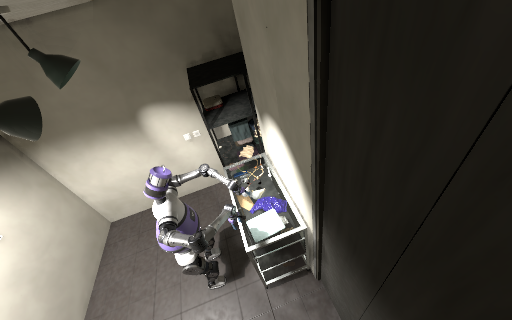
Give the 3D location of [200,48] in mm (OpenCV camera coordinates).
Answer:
(-584, -1173, 2163)

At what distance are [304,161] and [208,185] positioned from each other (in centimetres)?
248.4

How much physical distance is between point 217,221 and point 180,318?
5.087 feet

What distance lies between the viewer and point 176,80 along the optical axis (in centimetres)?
228.0

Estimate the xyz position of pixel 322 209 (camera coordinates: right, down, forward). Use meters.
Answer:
(0.407, 0.303, 1.258)

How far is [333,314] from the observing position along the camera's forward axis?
188.0 cm

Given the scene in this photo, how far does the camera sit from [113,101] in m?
2.22

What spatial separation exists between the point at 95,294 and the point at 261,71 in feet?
10.25

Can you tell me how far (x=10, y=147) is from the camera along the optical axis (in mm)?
2154

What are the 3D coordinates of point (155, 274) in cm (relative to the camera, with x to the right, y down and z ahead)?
(-121.3, 138.2, 248.2)

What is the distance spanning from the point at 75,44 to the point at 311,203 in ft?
8.02

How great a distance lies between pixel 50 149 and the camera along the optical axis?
2.33 meters

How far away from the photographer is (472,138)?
0.36m

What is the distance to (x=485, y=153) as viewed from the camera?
35.1cm

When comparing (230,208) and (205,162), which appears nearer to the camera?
(230,208)

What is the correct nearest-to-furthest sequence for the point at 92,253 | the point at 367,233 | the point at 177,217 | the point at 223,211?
the point at 367,233, the point at 223,211, the point at 177,217, the point at 92,253

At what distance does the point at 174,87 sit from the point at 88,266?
8.040ft

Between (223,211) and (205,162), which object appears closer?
(223,211)

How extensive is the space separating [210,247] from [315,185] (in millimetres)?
1674

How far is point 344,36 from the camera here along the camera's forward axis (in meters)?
0.57

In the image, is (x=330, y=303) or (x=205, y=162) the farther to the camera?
(x=205, y=162)

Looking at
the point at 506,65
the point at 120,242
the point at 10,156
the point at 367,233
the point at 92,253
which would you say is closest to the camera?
the point at 506,65

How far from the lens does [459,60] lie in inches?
13.39
